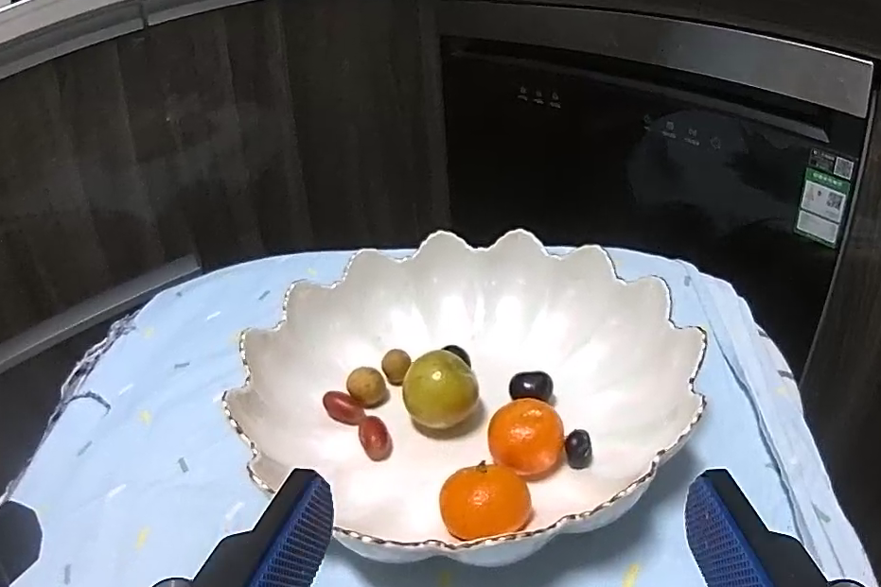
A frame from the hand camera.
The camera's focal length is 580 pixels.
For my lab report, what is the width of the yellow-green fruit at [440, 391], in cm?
4.5cm
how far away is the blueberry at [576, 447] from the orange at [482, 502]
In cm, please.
7.3cm
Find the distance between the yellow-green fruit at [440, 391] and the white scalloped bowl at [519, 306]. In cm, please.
12.1cm
